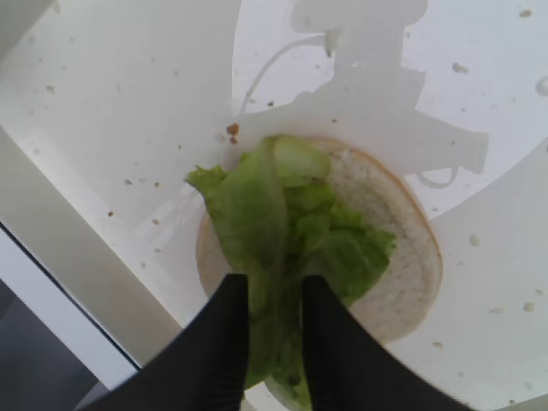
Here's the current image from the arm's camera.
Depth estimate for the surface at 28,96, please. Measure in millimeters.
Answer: 164 mm
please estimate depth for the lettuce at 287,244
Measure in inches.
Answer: 5.0 in
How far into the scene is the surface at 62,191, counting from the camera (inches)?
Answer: 7.0 in
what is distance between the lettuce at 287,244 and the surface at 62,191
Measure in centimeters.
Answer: 10.8 cm
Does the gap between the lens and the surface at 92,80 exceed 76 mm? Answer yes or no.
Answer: Yes
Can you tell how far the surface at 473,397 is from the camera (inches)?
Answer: 7.1 in
